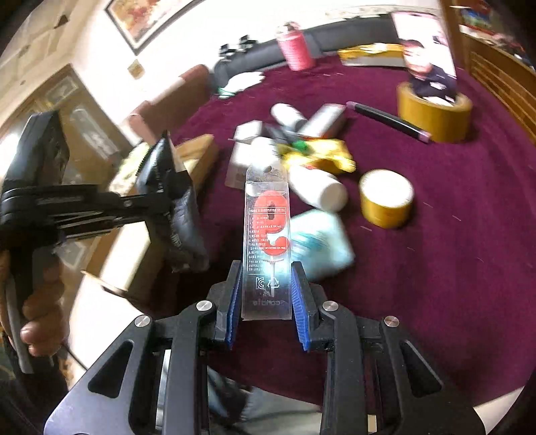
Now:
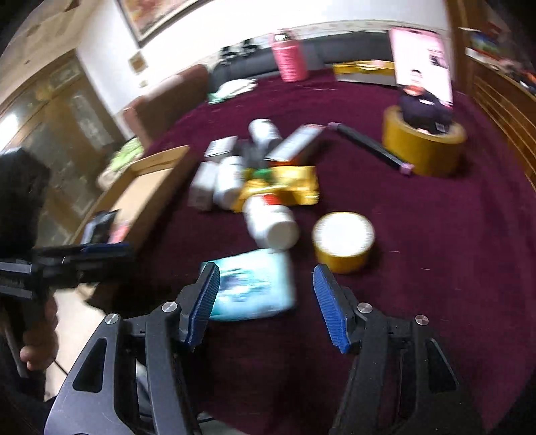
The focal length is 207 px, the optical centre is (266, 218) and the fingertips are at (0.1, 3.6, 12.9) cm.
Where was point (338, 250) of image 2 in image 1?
[387, 202]
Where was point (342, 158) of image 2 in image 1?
[366, 131]
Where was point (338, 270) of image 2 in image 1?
[386, 223]
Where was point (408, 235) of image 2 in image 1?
[438, 191]
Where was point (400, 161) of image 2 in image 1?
[418, 130]
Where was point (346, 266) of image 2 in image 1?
[393, 217]
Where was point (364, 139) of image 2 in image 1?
[382, 114]
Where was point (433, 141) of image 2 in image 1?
[445, 110]
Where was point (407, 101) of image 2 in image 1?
[416, 77]
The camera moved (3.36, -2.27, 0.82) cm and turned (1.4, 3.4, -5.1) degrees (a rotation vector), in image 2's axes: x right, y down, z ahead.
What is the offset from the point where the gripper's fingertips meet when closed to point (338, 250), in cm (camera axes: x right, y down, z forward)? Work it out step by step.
In image 1: (387, 202)
Lens distortion: too large to triangulate
Depth by eye ≈ 13.1 cm
Right of the camera ≈ 4.8 cm
Down from the camera ≈ 2.1 cm
From the fingertips = (right, down, depth) − fingertips = (4.8, 2.1, 13.1) − (0.1, 3.6, 12.9) = (4.7, -1.5, 0.2) cm
Between the fingers? maybe
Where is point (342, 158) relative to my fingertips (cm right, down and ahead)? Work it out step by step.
In image 1: (366, 131)
Lens distortion: too large to triangulate
Depth by eye ≈ 23.8 cm
Right of the camera ≈ 9.5 cm
Down from the camera ≈ -7.5 cm
From the fingertips = (right, down, depth) − fingertips = (9.5, -7.5, 23.8) − (0.1, 3.6, 12.9) = (9.4, -11.1, 10.9) cm
Between the fingers? no
